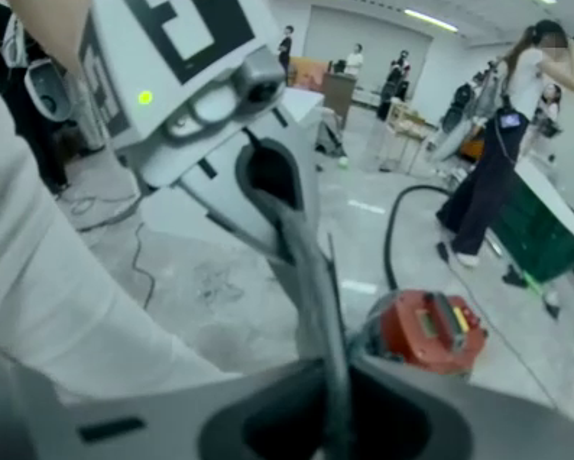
The actual distance between point (480,180) and point (289,159) is close to 143 cm.
The depth of point (174,213) is 108 cm.
Seen from the camera, point (289,159) lies at a depth of 15 cm.
Between point (346,169) and point (489,316), the more distant from the lens is point (346,169).
The image puts point (243,80) at a depth of 10 cm.
The estimated distance from point (489,316) to point (362,316) is 78 cm.
